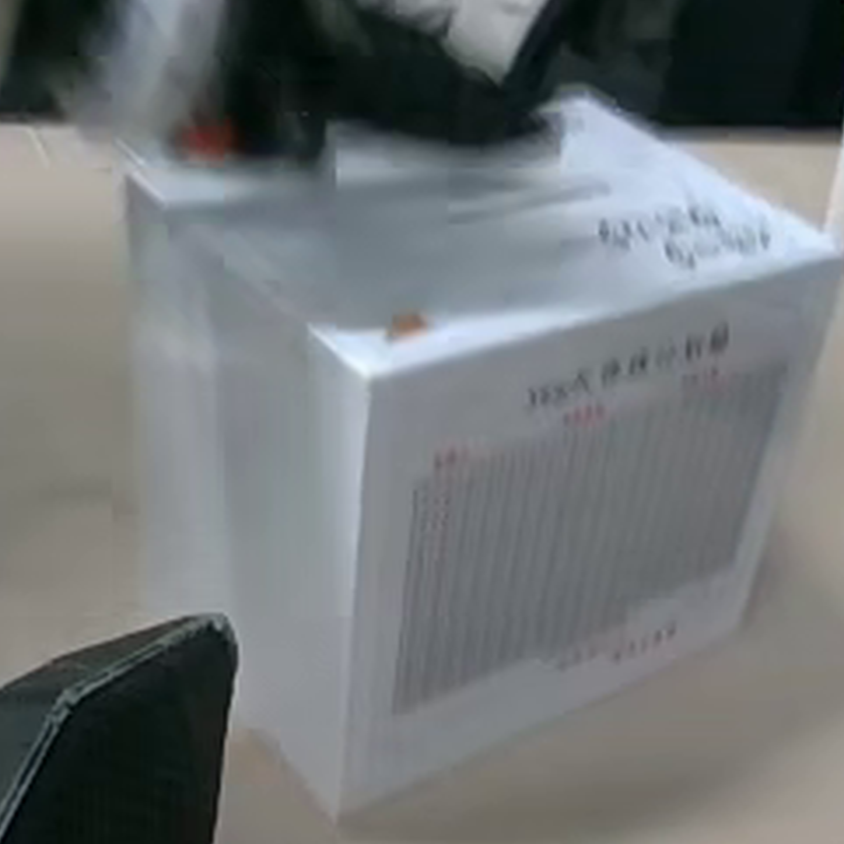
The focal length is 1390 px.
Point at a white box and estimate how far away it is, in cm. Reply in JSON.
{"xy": [471, 411], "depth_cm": 34.4}
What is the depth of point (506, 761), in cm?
41.8
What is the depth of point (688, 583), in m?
0.45
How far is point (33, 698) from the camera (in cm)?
7.8
